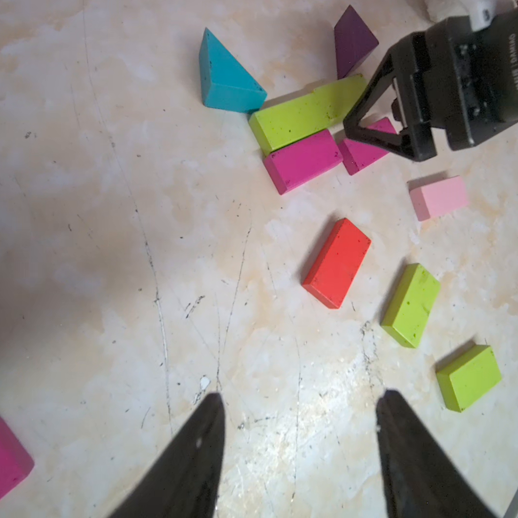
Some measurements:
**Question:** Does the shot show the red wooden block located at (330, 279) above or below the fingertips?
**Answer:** above

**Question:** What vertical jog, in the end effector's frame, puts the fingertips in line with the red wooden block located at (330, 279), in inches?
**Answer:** down by 2.2 inches

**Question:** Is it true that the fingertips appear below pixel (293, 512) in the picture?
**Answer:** no

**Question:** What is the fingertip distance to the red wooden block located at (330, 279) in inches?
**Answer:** 5.9 inches

